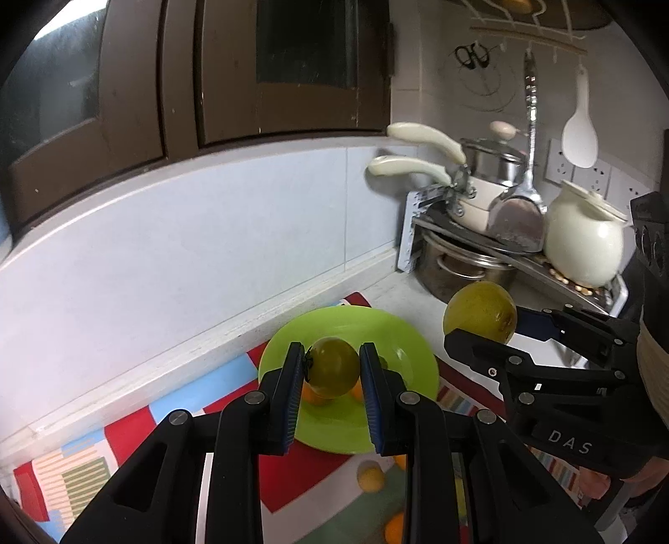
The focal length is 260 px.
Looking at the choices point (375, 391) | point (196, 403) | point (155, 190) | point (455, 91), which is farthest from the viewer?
point (455, 91)

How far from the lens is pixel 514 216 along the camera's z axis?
294mm

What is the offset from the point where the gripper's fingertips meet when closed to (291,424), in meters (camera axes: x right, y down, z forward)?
(-0.013, 0.013, -0.054)

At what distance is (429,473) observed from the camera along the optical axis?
0.046m

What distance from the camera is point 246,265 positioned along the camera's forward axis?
11.61 inches

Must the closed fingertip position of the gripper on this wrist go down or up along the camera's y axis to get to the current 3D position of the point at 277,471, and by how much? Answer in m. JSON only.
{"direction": "down", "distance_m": 0.158}

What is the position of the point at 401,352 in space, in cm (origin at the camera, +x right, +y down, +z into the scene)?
(9.3, 9.3, 32.8)

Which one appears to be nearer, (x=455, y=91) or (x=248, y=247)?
(x=248, y=247)

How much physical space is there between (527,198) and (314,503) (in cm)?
45.4

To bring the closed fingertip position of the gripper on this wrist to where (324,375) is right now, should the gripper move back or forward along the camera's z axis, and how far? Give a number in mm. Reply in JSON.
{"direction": "back", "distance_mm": 24}

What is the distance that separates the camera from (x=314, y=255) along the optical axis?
14.38 inches

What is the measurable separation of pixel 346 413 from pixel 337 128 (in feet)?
1.348

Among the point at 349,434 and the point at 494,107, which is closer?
the point at 349,434

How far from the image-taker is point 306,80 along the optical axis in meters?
0.288

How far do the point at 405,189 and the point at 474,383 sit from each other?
1.152 ft

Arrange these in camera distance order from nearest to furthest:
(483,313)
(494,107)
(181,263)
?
(483,313) → (181,263) → (494,107)

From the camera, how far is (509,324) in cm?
11.5

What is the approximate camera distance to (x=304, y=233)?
335mm

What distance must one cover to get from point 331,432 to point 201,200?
27.2 centimetres

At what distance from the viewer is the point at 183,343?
0.900 ft

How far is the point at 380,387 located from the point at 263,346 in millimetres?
277

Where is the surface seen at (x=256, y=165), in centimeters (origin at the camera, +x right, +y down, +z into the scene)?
(-7.9, -12.6, 24.5)

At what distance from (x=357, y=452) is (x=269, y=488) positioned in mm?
99

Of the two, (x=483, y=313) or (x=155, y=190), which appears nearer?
(x=483, y=313)

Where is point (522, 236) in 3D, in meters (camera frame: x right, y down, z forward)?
(0.282, -0.070, 0.297)

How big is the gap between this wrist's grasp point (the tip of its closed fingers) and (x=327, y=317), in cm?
24.3

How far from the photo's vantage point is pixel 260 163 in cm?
24.7
